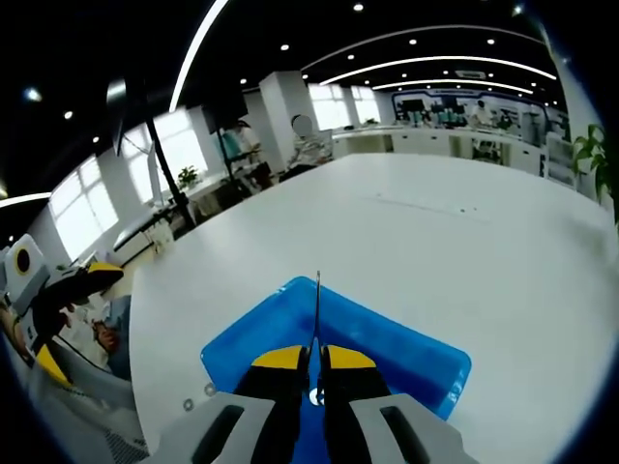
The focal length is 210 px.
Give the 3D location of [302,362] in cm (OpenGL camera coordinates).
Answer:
(-0.4, -5.1, -8.1)

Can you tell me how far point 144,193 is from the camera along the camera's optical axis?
2806mm

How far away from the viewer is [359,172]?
2.217 feet

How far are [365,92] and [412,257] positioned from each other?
7.053m

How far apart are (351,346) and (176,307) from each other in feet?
0.938

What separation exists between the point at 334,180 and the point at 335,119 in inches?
206.03

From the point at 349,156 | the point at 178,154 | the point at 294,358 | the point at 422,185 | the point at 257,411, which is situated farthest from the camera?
the point at 178,154

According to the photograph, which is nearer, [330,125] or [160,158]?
[160,158]

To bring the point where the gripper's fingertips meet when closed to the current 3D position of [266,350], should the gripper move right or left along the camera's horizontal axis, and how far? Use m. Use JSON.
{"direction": "left", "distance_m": 0.048}

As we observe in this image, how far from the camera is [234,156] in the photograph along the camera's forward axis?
1580 mm

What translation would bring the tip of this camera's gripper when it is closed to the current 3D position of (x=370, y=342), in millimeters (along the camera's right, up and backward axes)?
(44, -15, -23)

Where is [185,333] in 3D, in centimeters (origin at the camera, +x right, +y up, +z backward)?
(-17.6, -11.9, -22.6)

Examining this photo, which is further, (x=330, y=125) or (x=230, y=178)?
(x=330, y=125)

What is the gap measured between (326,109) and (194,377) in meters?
5.756

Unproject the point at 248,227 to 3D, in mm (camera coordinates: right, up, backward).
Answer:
(-156, 50, -482)

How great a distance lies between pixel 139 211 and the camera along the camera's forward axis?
9.257 ft

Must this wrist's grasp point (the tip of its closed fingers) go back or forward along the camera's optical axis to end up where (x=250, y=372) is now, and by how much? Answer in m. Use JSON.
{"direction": "back", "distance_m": 0.056}

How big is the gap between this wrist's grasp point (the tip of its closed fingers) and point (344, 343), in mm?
57

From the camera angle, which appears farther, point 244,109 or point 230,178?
point 230,178

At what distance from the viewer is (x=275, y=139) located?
13.654 ft

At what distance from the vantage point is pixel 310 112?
357.2 centimetres

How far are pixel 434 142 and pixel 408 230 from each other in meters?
2.351

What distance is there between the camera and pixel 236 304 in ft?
0.846

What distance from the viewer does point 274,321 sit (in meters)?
0.181

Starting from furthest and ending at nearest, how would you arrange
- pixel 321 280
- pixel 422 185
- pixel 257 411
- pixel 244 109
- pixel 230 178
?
pixel 230 178, pixel 244 109, pixel 422 185, pixel 321 280, pixel 257 411

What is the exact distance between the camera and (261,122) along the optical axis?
387.6 cm

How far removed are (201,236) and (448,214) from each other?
0.614 meters
